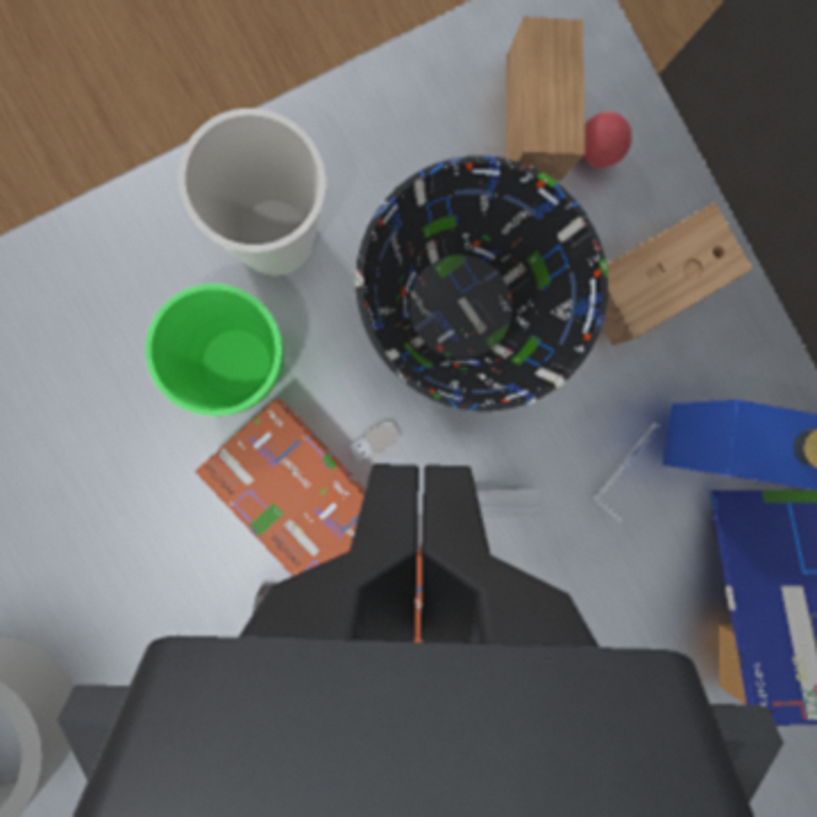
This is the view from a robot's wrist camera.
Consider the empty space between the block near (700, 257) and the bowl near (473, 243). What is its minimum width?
around 2.4 cm

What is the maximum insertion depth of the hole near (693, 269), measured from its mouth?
around 0.3 cm

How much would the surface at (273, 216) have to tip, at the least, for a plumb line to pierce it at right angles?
around 0 degrees

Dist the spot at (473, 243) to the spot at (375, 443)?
around 13.7 cm

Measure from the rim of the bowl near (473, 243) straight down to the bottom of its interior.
around 6.9 cm

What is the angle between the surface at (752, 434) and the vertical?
around 90 degrees

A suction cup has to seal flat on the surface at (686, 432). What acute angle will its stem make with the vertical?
around 90 degrees

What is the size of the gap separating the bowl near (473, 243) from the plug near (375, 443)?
around 4.2 cm

